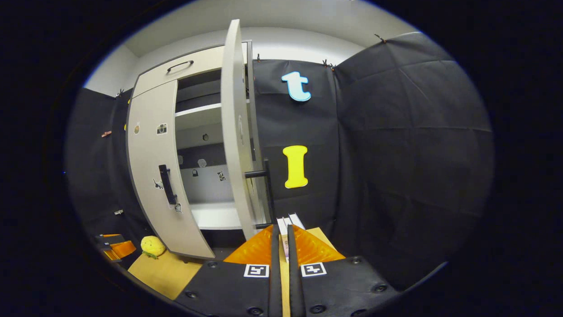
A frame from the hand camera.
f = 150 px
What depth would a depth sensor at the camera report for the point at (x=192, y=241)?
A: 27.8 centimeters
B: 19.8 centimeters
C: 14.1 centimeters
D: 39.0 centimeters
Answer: D: 39.0 centimeters
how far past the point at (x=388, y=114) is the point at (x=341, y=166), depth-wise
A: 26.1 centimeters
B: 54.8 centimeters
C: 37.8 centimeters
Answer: C: 37.8 centimeters
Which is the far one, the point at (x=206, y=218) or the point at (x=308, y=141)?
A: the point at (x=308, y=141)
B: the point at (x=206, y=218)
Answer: A: the point at (x=308, y=141)
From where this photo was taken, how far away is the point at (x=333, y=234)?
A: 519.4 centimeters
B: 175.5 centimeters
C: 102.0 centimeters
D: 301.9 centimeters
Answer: C: 102.0 centimeters
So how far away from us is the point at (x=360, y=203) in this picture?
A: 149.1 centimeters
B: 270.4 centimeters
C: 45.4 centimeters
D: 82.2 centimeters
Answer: D: 82.2 centimeters
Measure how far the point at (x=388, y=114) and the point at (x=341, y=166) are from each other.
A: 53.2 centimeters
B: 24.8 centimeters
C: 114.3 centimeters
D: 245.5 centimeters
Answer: A: 53.2 centimeters
